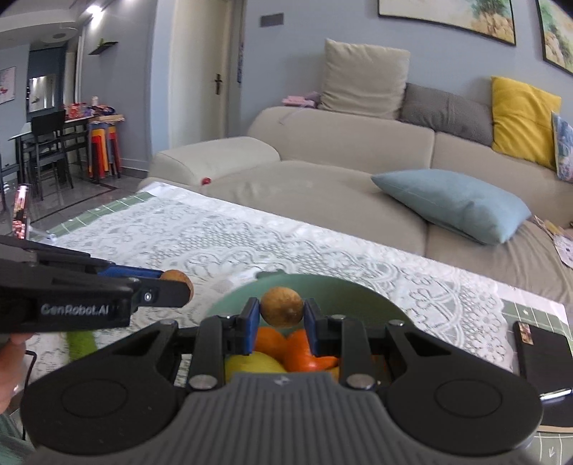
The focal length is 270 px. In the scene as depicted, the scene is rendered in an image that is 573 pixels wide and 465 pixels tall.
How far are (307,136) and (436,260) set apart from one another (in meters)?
0.97

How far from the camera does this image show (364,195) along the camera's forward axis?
0.78 m

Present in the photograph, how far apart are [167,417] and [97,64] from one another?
3.81 m

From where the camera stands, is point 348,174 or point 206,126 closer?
point 348,174

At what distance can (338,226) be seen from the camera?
0.61 metres

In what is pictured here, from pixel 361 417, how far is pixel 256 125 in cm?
153.8

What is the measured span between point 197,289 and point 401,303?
1.003 feet

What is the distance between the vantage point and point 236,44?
242.3 cm

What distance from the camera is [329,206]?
2.308 ft

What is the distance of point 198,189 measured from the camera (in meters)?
0.86

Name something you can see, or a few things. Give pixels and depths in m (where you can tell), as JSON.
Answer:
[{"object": "green fruit", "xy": [80, 343], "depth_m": 0.215}, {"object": "green bowl", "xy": [351, 290], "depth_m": 0.275}, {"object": "black phone", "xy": [544, 347]}]

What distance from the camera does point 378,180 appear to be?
770 mm

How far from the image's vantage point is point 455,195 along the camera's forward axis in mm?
590

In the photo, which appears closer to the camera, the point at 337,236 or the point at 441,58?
the point at 337,236

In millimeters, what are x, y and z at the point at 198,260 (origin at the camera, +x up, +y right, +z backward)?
(-33, -145, -449)

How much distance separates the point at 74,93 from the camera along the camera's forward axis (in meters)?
2.69

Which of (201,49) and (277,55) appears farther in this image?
(201,49)

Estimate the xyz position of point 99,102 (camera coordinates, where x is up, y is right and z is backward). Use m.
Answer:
(1.669, -2.194, -2.338)
